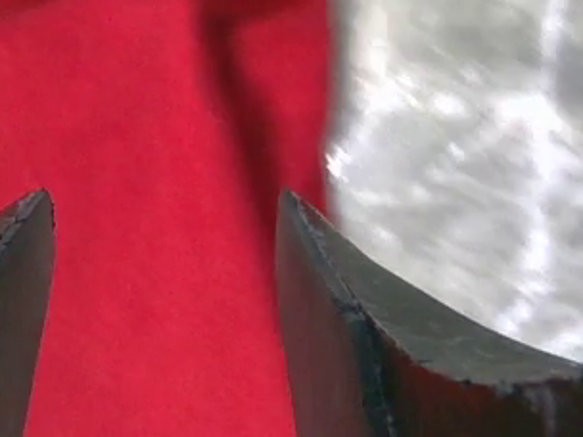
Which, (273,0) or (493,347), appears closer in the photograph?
(493,347)

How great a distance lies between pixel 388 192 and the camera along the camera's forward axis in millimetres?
235

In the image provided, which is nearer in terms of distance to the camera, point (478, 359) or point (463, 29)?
point (478, 359)

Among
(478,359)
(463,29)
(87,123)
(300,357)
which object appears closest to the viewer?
(478,359)

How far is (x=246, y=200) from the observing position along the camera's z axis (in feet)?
0.748

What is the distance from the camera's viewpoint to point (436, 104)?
0.723ft

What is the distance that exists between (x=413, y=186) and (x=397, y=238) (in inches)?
0.69

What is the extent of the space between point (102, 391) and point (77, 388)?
1.1 cm

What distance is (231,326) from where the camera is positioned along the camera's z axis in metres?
0.247

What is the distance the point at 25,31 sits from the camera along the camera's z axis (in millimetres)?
224

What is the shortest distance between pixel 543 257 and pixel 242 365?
0.097 meters

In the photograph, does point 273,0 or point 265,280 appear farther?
point 265,280

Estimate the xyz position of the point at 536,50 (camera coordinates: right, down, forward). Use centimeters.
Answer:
(6.5, -4.5, 20.8)

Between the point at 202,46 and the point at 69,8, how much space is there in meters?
0.045

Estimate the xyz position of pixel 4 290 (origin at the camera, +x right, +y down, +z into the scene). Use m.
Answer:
(-0.043, 0.011, 0.110)

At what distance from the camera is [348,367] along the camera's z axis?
0.085 metres

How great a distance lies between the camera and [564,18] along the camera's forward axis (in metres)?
0.203

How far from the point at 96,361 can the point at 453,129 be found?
0.486 ft

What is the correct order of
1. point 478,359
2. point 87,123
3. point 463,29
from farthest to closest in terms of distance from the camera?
point 87,123 > point 463,29 > point 478,359

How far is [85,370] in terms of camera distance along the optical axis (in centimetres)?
27.6

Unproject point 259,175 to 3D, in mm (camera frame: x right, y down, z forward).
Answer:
(-10, -13, 227)

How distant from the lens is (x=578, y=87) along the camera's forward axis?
0.209 m

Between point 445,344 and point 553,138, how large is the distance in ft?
0.487
